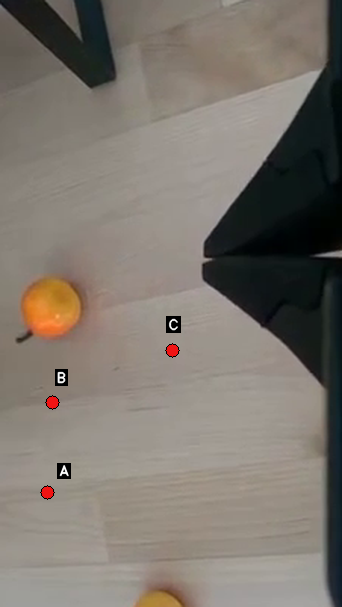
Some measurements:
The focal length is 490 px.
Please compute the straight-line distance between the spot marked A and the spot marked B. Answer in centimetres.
5.3
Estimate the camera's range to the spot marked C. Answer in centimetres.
26.3
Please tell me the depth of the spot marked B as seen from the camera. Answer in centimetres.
28.1
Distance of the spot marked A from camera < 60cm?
Yep.
